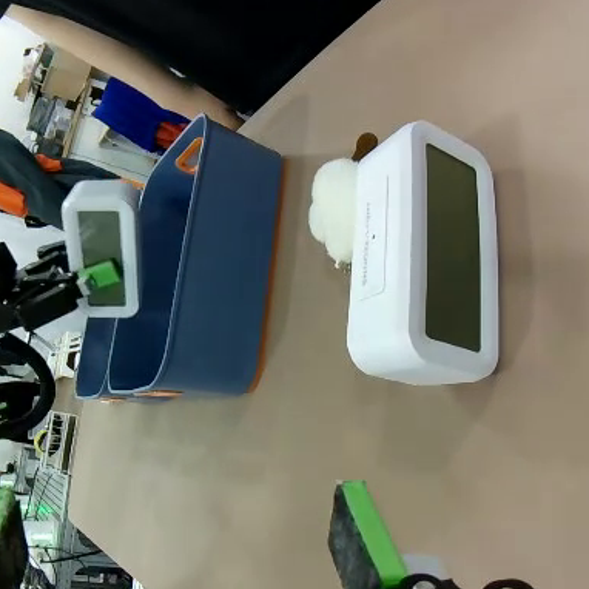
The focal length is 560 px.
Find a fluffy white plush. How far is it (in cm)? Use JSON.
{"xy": [333, 185], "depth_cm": 38.7}
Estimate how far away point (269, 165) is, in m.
0.548
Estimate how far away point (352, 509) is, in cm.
12.3
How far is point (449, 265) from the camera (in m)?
0.262
